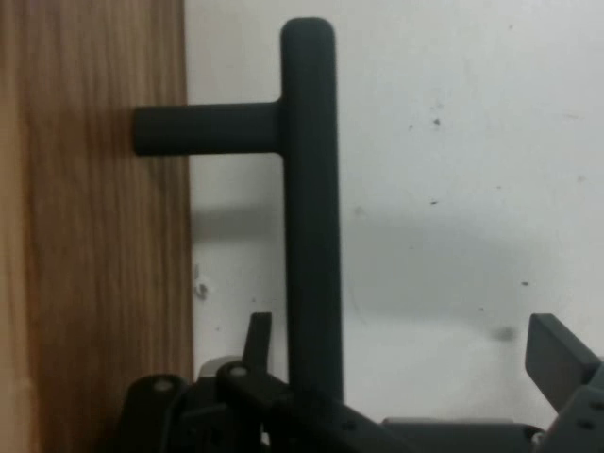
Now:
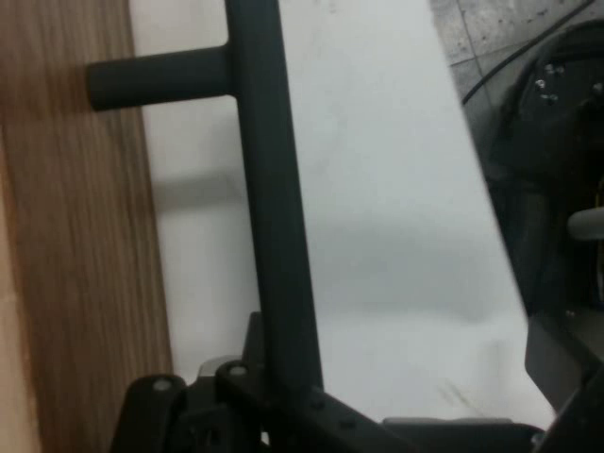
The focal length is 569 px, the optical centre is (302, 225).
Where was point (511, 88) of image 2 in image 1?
out of view
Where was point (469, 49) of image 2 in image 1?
out of view
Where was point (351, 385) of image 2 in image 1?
out of view
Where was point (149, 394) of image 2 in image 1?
on the gripper
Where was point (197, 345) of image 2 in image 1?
out of view
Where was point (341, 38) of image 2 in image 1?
out of view
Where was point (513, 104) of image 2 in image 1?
out of view
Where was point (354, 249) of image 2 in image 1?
out of view
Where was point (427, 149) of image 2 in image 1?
out of view
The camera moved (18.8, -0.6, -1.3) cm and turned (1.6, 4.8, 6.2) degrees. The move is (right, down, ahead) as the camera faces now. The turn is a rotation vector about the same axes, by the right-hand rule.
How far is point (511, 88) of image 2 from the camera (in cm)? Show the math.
In image 1: out of view, so can't triangulate
Depth ≈ 76.3 cm
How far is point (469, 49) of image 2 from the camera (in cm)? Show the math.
In image 1: out of view, so can't triangulate
Depth ≈ 77.5 cm
